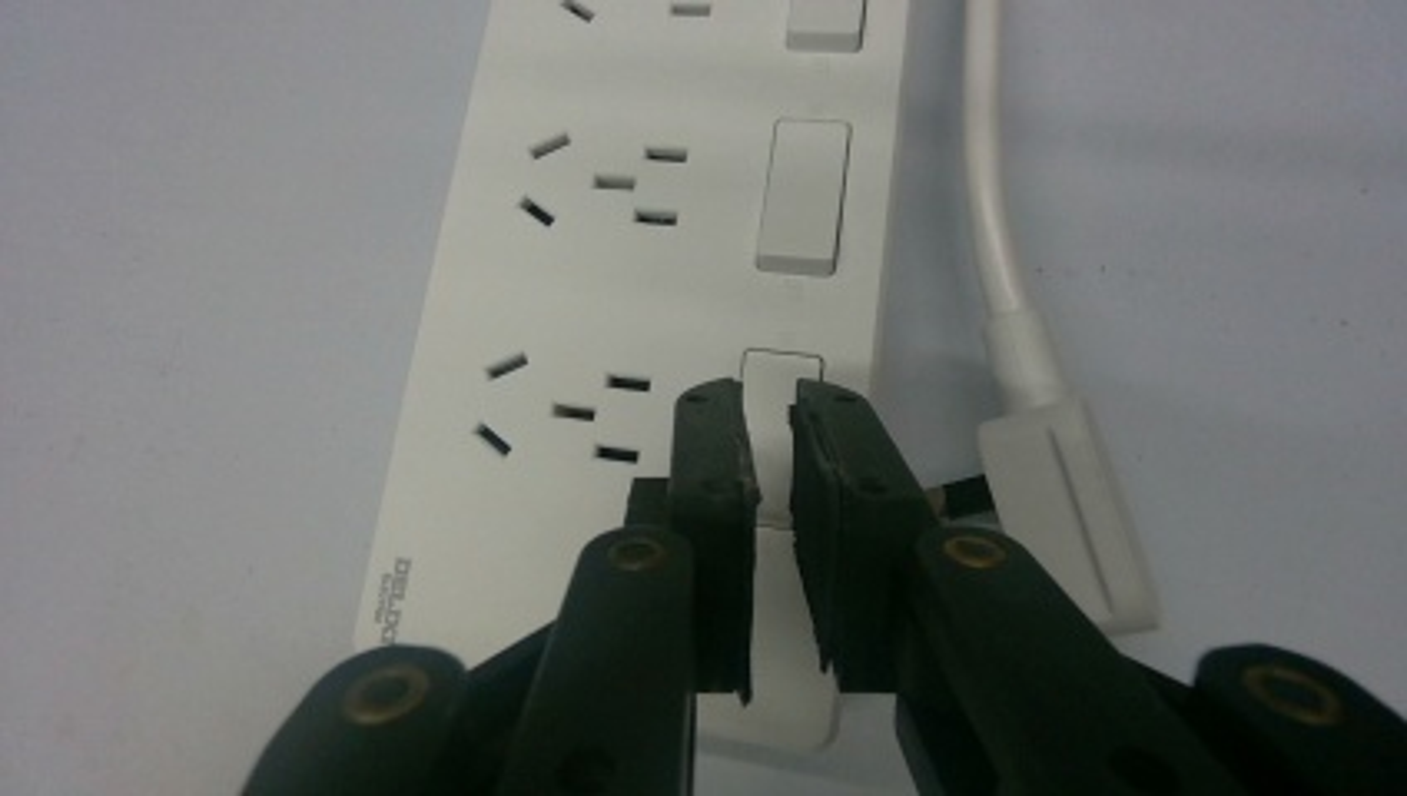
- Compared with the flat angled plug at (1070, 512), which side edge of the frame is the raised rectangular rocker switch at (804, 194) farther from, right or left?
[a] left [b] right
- [b]
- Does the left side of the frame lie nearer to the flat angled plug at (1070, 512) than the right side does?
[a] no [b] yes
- [a]
